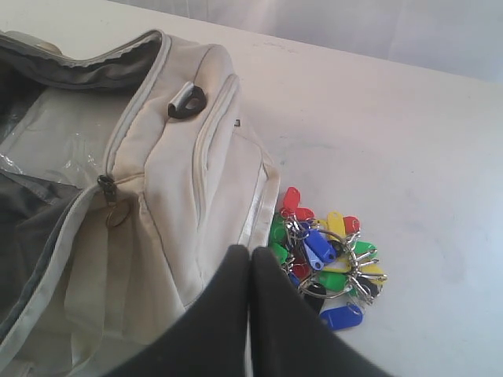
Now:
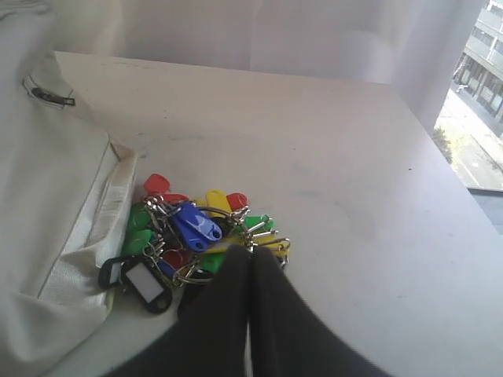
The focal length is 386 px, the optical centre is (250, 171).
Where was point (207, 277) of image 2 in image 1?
[320, 292]
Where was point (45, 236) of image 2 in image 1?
[224, 253]
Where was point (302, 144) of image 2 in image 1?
[422, 169]
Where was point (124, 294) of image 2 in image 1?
hidden
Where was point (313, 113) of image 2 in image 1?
[443, 128]
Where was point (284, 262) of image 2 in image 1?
[378, 291]
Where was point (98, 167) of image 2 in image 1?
[254, 189]
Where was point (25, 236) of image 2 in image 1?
[214, 254]
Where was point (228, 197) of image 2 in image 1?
[344, 219]
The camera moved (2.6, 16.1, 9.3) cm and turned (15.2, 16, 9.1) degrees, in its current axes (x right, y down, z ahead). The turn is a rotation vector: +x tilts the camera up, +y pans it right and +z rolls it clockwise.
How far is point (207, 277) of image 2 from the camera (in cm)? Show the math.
Match in image 1: (320, 292)
Lens distortion: small
Corrected for the turn = (320, 292) rotated by (-15.2, -16, -9.1) degrees = (242, 408)
Disparity in y = 408 - 277 = 131 px
Pixels from centre = 408 - 171 = 237 px
Depth = (focal length × move down - pixels from centre × move ahead) / disparity = (386 × 16.1 - 237 × 9.3) / 131 = (6214.6 - 2204.1) / 131 = 4010.5 / 131 = 30.6 cm
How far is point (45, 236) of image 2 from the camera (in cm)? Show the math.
Match in image 1: (224, 253)
Lens distortion: small
Corrected for the turn = (224, 253) rotated by (-15.2, -16, -9.1) degrees = (127, 392)
Disparity in y = 392 - 236 = 156 px
Pixels from centre = 392 - 171 = 221 px
Depth = (focal length × move down - pixels from centre × move ahead) / disparity = (386 × 16.1 - 221 × 9.3) / 156 = (6214.6 - 2055.3) / 156 = 4159.3 / 156 = 26.7 cm
